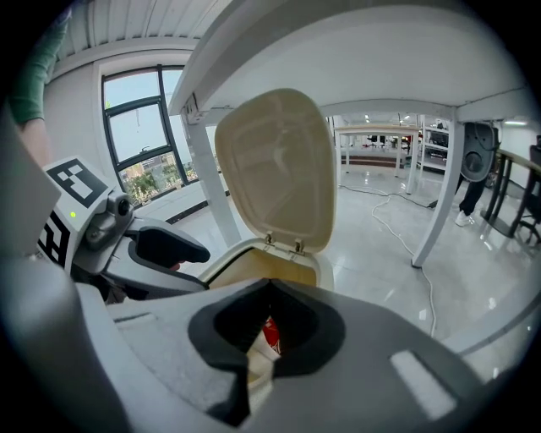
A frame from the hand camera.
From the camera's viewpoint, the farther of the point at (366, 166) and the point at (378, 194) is the point at (366, 166).
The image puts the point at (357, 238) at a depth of 72.0 cm.
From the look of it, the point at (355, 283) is 48.5 cm from the camera.
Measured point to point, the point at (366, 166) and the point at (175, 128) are 378.3 cm apart.
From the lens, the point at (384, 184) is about 136.7 cm away.
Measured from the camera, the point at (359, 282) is 48.4 cm away.
